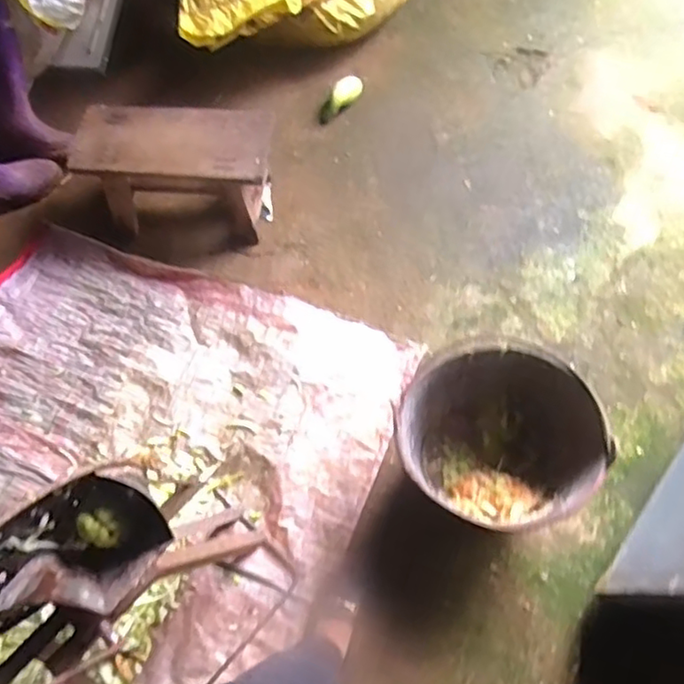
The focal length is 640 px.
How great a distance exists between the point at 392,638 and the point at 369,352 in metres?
0.545

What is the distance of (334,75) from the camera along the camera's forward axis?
1.662m

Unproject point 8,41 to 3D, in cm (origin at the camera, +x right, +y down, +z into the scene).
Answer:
(-73.5, -66.3, 141.7)

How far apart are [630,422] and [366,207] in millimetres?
743

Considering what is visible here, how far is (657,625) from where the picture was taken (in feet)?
4.419

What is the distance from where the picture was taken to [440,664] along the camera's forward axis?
1.153 metres

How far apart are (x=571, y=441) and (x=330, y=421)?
46.3 centimetres

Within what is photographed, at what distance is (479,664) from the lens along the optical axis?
45.43 inches

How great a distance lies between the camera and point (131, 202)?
4.896 ft

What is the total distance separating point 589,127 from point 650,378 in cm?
64.2

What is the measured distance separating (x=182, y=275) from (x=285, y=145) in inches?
16.34

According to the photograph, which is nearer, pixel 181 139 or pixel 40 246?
pixel 181 139

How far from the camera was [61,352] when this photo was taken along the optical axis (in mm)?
1392

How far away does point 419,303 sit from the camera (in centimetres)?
141.5

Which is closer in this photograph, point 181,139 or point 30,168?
point 181,139

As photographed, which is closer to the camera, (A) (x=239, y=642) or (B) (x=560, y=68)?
(A) (x=239, y=642)

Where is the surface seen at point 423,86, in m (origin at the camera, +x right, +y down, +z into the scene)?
(0.206, -0.641, 1.613)

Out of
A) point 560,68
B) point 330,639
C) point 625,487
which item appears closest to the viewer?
point 330,639

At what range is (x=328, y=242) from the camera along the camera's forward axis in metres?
1.495

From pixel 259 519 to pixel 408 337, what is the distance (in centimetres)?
48.2

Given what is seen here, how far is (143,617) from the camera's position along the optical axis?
1.166m

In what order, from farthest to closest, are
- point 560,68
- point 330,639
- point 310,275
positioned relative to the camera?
point 560,68
point 310,275
point 330,639

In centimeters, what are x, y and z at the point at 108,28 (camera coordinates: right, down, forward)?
(-51.5, -69.2, 142.0)
